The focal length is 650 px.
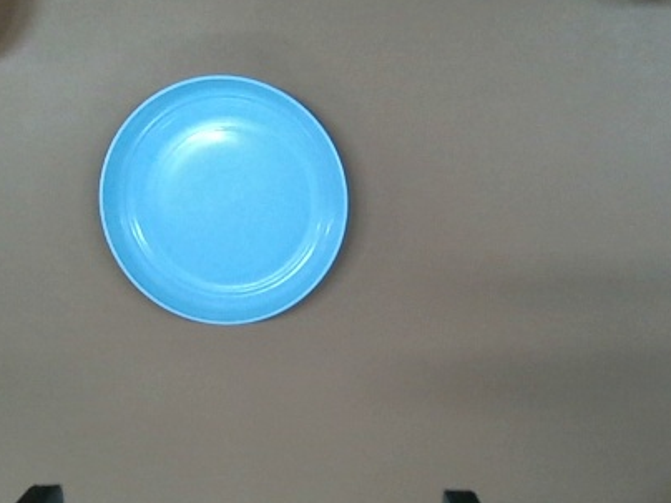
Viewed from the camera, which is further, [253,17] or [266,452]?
[266,452]

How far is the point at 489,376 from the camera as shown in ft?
1.83

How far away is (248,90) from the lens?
505 millimetres

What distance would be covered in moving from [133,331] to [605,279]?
0.40 m

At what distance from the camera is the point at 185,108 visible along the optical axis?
508 millimetres

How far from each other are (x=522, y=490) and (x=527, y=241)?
22.5 cm

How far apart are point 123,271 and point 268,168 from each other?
152mm

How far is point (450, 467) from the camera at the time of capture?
0.57 meters

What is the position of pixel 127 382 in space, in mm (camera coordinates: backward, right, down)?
(-554, -184, 116)

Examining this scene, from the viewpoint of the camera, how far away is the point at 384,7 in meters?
0.51

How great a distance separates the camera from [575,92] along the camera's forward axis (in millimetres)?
521

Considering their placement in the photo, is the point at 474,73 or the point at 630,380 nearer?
the point at 474,73

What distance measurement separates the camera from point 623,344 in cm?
55.5

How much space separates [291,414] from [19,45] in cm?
38.1

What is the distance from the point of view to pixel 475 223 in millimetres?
536

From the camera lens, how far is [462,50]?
0.51m

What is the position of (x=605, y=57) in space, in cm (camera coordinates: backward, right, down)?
(-51.7, 21.1, -15.2)

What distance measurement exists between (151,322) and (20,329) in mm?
117

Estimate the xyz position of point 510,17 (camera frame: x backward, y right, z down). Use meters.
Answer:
(-0.511, 0.135, -0.182)

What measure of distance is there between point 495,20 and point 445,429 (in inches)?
13.43
